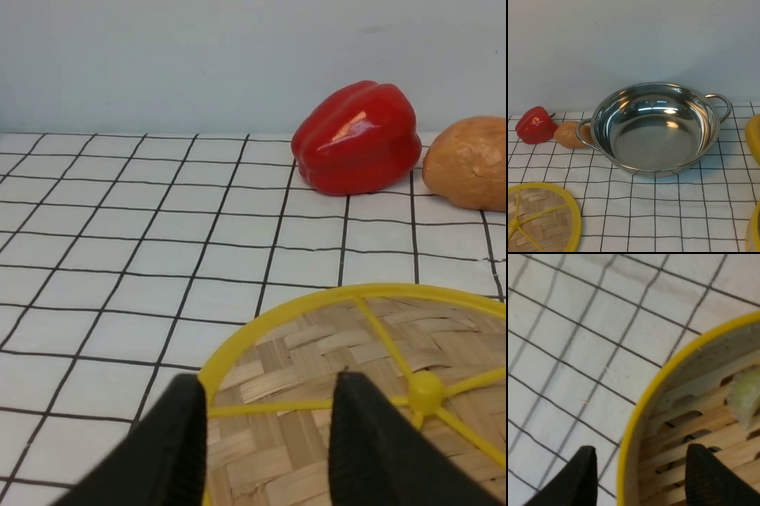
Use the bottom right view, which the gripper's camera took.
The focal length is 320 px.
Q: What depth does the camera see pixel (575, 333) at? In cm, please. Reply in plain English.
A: The depth is 31.1 cm.
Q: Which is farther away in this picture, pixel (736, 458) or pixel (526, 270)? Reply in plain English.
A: The more distant is pixel (526, 270).
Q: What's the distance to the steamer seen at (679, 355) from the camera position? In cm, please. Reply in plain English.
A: 20.9 cm.
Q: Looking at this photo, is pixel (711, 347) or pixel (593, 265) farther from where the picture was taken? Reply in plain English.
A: My answer is pixel (593, 265).
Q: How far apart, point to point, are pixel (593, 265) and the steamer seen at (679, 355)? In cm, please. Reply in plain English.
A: My estimate is 15.9 cm.
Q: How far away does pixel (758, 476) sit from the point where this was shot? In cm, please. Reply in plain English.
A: Estimated at 20.7 cm.
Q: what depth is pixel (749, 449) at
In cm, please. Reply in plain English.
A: I'd say 21.3 cm.
